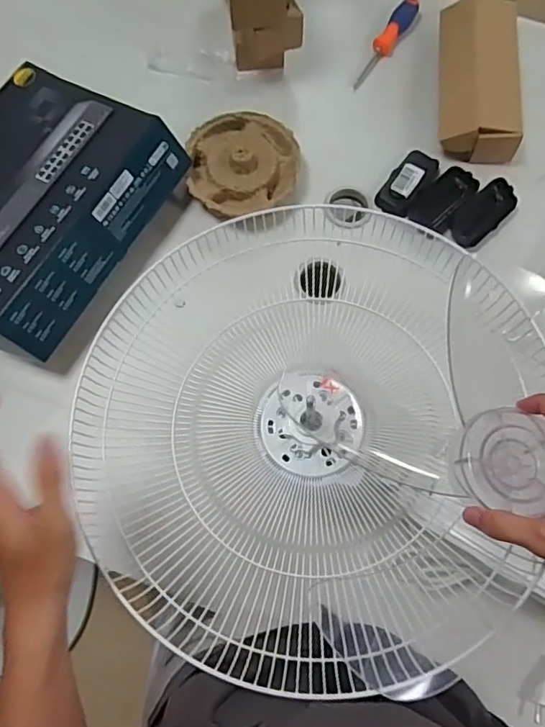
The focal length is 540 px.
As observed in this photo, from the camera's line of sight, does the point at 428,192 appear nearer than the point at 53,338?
No

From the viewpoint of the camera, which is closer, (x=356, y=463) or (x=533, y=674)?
(x=356, y=463)

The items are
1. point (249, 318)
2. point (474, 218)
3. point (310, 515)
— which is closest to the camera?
point (310, 515)

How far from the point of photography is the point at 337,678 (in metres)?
0.423

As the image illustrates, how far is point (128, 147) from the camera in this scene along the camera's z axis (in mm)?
660

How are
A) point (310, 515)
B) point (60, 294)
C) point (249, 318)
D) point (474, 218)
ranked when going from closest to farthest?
point (310, 515) → point (249, 318) → point (60, 294) → point (474, 218)

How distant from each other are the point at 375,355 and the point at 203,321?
0.948ft

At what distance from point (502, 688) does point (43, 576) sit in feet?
1.721

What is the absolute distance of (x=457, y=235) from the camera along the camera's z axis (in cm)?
74.1

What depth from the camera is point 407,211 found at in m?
0.756

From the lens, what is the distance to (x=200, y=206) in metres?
0.765

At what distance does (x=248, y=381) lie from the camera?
0.550 metres

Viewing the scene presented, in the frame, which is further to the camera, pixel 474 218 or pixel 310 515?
pixel 474 218

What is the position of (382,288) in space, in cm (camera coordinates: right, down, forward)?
(15.1, -10.4, 74.6)

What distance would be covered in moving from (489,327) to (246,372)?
0.247 metres

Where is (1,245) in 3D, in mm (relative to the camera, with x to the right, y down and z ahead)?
(-319, -139, 636)

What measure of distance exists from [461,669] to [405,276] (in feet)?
1.591

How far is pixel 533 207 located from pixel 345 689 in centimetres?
66.8

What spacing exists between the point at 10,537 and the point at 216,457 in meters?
0.204

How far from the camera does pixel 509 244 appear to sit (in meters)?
0.755

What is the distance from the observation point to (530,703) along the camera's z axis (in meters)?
0.590

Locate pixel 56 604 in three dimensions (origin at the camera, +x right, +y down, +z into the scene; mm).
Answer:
(-152, 169, 379)

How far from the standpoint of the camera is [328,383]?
0.546 metres
